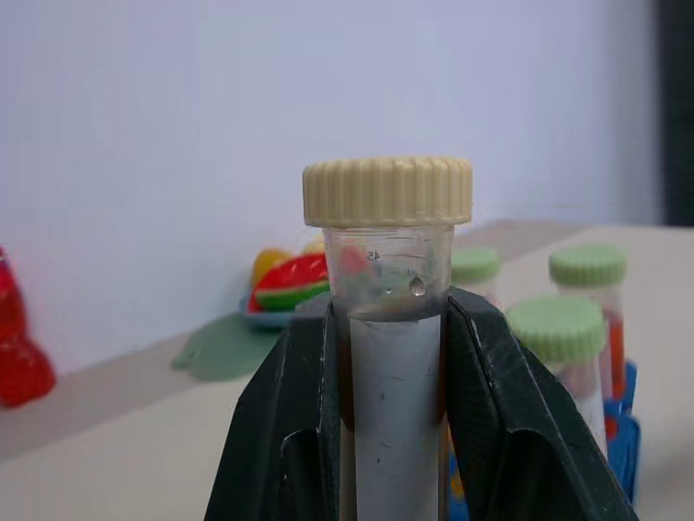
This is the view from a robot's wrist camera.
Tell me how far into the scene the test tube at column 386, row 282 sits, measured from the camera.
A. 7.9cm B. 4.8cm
A
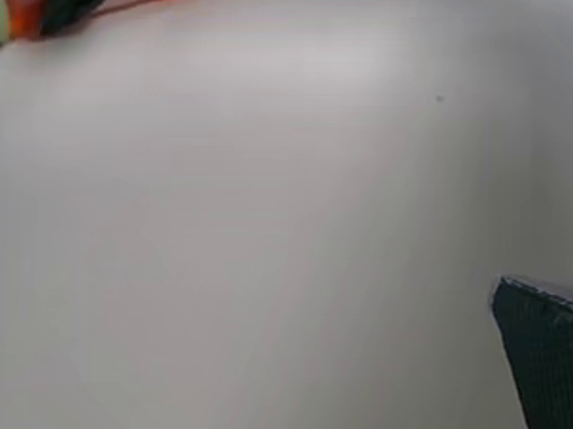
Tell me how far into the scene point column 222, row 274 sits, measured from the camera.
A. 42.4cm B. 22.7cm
B
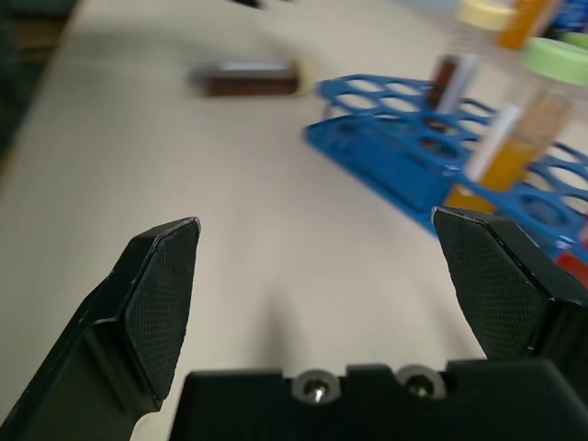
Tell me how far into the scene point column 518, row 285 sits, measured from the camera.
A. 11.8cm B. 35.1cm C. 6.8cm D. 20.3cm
C
